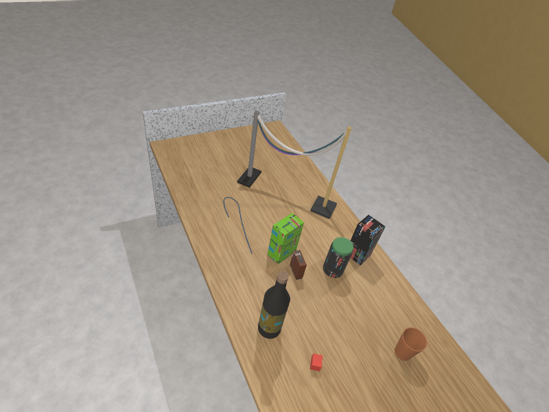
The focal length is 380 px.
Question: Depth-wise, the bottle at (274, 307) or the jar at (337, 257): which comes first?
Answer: the bottle

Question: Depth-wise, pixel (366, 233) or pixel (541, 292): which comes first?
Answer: pixel (366, 233)

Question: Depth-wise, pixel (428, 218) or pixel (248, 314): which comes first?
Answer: pixel (248, 314)

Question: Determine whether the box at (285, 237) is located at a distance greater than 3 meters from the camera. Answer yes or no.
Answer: no

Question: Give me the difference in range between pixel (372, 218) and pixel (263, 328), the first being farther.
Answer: Approximately 0.21 meters.

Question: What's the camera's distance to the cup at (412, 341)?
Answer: 1.22 meters or so.

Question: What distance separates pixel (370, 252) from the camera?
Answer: Approximately 1.46 meters.

